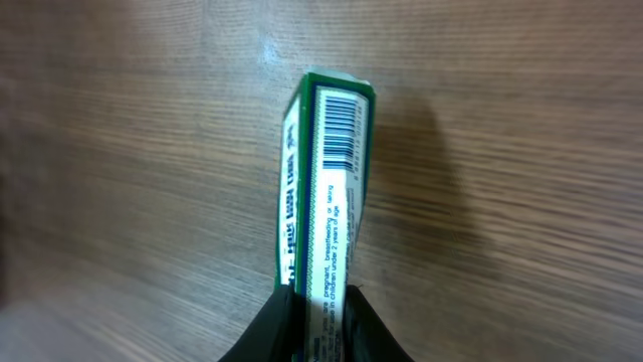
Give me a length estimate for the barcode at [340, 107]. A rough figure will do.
2 centimeters
